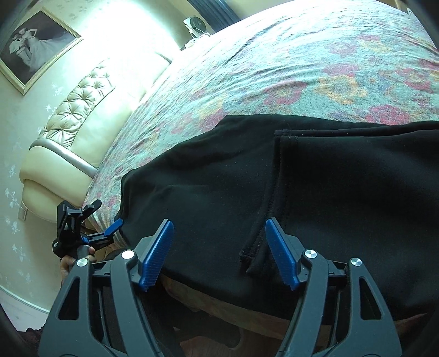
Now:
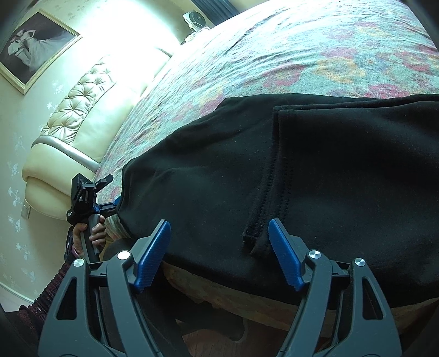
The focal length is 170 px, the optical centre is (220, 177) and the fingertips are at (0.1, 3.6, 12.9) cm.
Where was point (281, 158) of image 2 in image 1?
[281, 186]
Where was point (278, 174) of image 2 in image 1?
[276, 202]
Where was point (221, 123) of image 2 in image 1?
[221, 143]
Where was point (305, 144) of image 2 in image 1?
[304, 173]
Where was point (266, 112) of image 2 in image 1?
[267, 135]
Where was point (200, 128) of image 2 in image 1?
[199, 145]
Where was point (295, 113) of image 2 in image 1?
[297, 140]
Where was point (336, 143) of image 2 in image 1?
[335, 173]
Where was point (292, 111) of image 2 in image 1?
[294, 138]
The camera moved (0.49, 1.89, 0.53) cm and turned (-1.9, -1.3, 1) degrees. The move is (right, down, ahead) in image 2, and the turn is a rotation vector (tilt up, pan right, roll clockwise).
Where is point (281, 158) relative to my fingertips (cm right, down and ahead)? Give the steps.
Same point in image 1: (281, 186)
Lens distortion: small
Without the rotation = (281, 186) rotated by (1.9, 1.3, -1) degrees = (285, 179)
Parallax in y = 179 - 158 = 21 px
Pixels from centre = 179 - 177 = 2 px
Depth = (focal length * move down - pixels from centre * move ahead) / parallax = (170 * 1.89 - 2 * 0.53) / 21 = (321.3 - 1.06) / 21 = 320.24 / 21 = 15.2 cm
Right of the camera: about 5.8 cm
Down from the camera: about -1.8 cm
From the fingertips = (right, down, depth) - fingertips = (5.8, -1.8, 15.2) - (0.1, 3.6, 12.9) = (5.7, -5.4, 2.3) cm
Between the fingers? no
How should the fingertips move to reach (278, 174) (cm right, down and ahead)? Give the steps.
Same point in image 1: (276, 202)
Lens distortion: too large to triangulate
Depth: about 14.1 cm
Right of the camera: about 5.0 cm
Down from the camera: about -0.3 cm
From the fingertips = (right, down, depth) - fingertips = (5.0, -0.3, 14.1) - (0.1, 3.6, 12.9) = (4.9, -3.9, 1.2) cm
Between the fingers? no
